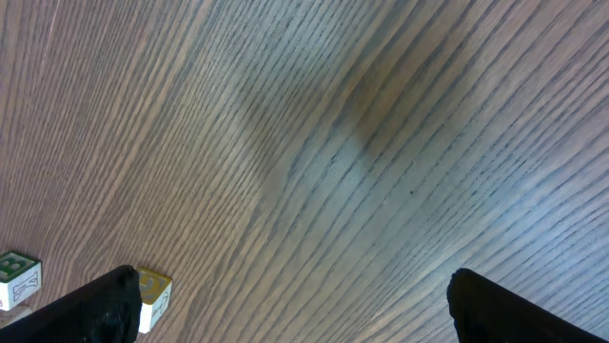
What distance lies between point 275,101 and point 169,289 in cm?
17.7

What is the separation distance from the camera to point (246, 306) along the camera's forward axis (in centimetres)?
24.7

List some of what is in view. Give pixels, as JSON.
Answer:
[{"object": "yellowish cube", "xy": [155, 292]}]

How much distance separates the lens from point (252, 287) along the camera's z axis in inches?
9.44

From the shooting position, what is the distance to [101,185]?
0.229 metres

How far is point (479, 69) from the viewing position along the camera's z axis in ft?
0.539

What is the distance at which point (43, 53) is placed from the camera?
7.90 inches

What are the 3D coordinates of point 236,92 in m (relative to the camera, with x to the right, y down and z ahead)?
(-0.040, -0.047, 0.189)

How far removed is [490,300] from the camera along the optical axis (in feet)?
0.242

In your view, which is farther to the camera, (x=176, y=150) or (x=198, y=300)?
(x=198, y=300)

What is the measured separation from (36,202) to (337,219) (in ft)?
0.787

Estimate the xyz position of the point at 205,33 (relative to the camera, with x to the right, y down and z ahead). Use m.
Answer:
(-0.057, -0.080, 0.180)

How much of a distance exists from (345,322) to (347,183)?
116 mm

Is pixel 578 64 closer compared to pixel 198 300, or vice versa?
pixel 578 64

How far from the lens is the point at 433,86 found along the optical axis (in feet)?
0.560

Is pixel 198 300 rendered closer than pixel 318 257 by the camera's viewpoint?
No

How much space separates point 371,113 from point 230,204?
113 millimetres

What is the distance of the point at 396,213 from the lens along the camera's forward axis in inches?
7.88
